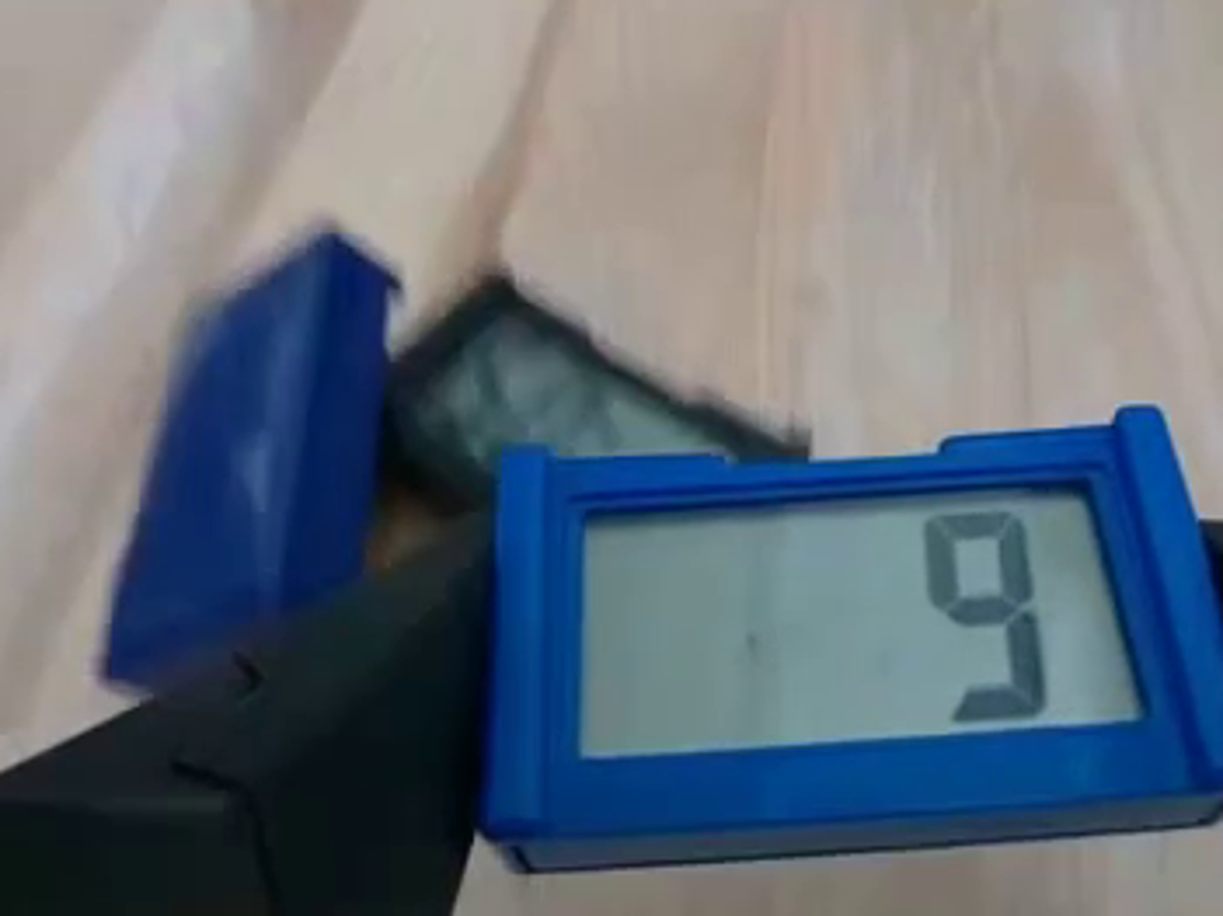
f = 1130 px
The real-world width of the small blue digital timer at x=844, y=653 is close to 32 mm.
The true length of the blue case at x=1155, y=771, not its pixel size, is 58 mm.
The real-world width of the blue case at x=1155, y=771 is close to 32 mm.
End to end, the small blue digital timer at x=844, y=653 spans about 58 mm.
